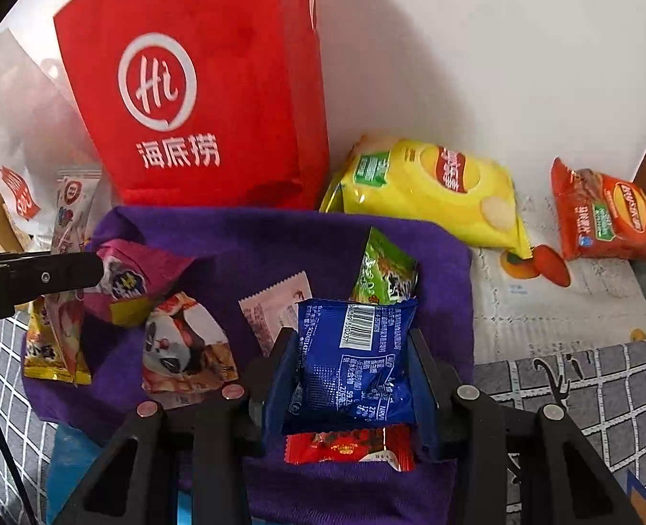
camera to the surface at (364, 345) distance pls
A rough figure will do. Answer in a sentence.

The range from the camera to the surface at (364, 345) is 11 cm.

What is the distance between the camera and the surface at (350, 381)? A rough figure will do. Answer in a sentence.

The surface at (350, 381) is at a depth of 10 cm.

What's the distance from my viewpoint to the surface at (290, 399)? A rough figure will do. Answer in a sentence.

The z-distance from the camera to the surface at (290, 399) is 9 cm.

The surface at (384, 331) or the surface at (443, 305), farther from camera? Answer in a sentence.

Of the surface at (384, 331) and the surface at (443, 305), the camera is farther from the surface at (443, 305).

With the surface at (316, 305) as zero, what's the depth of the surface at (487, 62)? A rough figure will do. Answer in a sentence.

Along the optical axis, the surface at (487, 62) is offset behind the surface at (316, 305) by 8 cm.

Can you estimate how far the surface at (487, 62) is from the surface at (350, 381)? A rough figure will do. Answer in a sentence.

Measured point to point, the surface at (350, 381) and the surface at (487, 62) are 31 cm apart.

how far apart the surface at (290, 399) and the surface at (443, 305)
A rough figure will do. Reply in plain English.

Straight-line distance, the surface at (290, 399) to the surface at (443, 305): 12 cm.

